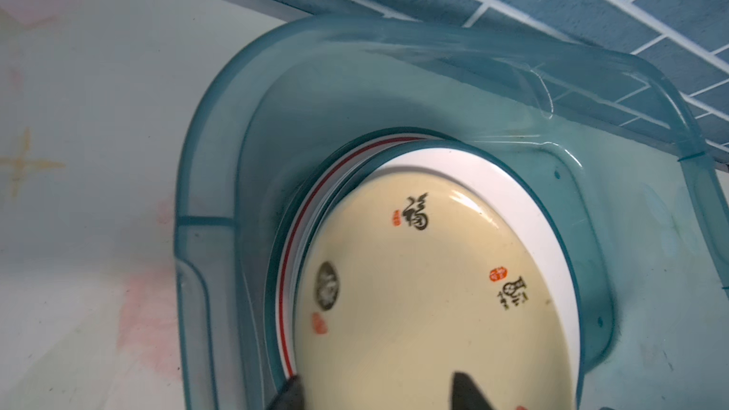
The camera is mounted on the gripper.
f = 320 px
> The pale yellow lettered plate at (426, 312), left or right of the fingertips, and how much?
2.5cm to the right
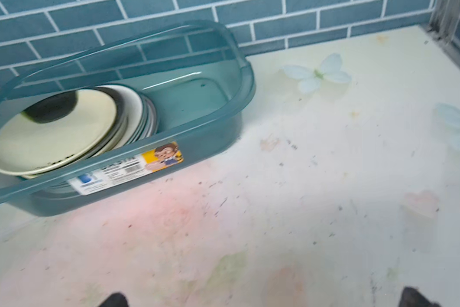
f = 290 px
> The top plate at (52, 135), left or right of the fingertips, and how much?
28.4cm to the left
